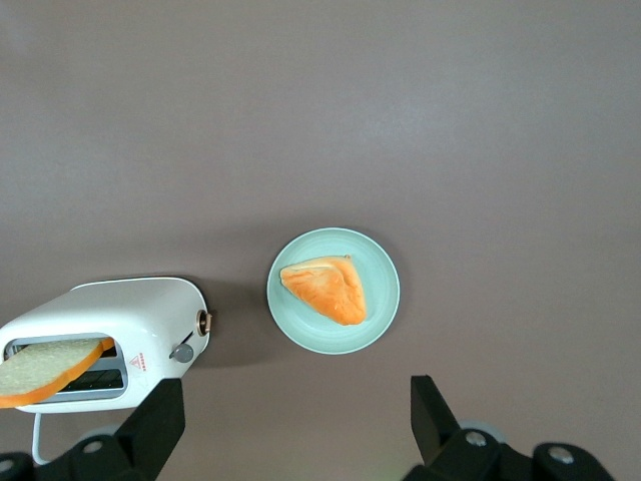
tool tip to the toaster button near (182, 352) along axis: 12.1 inches
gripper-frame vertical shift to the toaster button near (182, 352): 4.9 inches down
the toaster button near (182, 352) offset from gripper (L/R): 6.6 inches left
